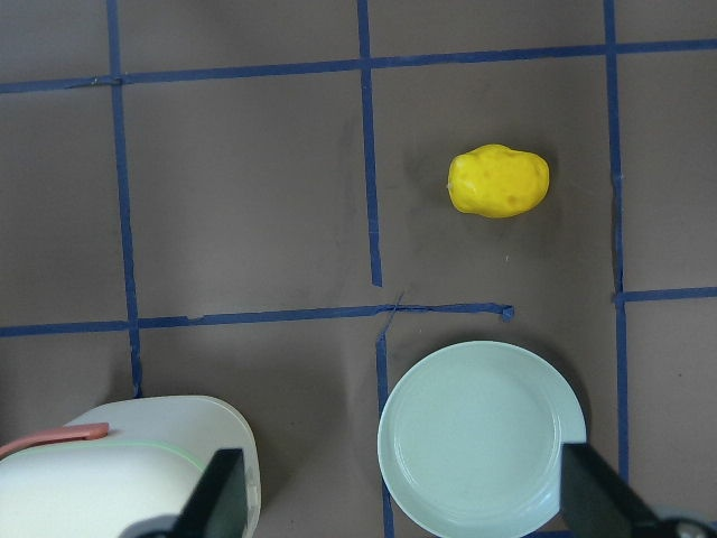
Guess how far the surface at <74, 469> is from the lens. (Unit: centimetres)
Roughly 35.0 centimetres
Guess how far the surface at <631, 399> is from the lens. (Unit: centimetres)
Roughly 51.6 centimetres
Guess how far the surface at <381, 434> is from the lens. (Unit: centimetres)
Roughly 50.0 centimetres
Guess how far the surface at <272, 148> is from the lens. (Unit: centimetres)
Roughly 50.5 centimetres
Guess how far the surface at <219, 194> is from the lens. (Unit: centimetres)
Roughly 50.8 centimetres
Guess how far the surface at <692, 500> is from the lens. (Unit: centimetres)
Roughly 52.1 centimetres
